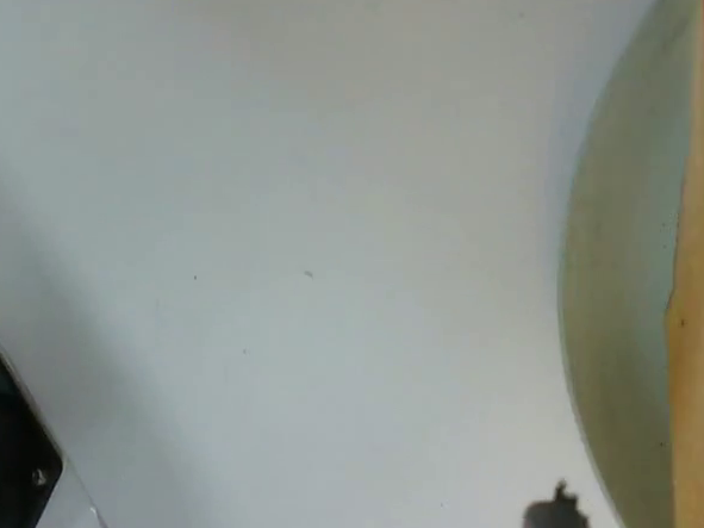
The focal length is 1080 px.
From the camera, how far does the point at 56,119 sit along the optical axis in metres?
0.47

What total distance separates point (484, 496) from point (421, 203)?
8.7cm

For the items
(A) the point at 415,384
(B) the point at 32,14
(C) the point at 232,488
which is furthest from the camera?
(B) the point at 32,14

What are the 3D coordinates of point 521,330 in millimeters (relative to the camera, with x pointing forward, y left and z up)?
(292, -45, -18)

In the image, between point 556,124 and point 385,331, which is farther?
point 385,331

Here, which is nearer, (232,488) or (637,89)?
(637,89)

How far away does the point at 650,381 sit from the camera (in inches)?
10.16

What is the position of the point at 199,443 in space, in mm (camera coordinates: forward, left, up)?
(386, 55, -65)

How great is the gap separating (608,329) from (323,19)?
15.2 cm

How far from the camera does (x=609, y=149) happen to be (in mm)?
264

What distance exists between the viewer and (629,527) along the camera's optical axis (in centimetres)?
24.4

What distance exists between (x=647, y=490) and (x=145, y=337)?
0.22 m

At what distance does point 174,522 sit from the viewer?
39.3 cm

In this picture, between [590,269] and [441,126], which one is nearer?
[590,269]

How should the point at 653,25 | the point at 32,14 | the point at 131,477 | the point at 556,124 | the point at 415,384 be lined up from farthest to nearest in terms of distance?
1. the point at 32,14
2. the point at 131,477
3. the point at 415,384
4. the point at 556,124
5. the point at 653,25

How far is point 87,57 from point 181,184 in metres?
0.09

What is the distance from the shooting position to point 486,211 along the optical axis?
303 mm

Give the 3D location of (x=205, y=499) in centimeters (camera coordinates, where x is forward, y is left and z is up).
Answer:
(38.2, 5.2, -8.5)

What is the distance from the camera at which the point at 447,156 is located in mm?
315

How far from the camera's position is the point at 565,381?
11.03 inches

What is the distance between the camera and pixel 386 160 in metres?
0.33

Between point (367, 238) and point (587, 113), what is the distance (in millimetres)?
82

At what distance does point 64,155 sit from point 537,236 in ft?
0.82
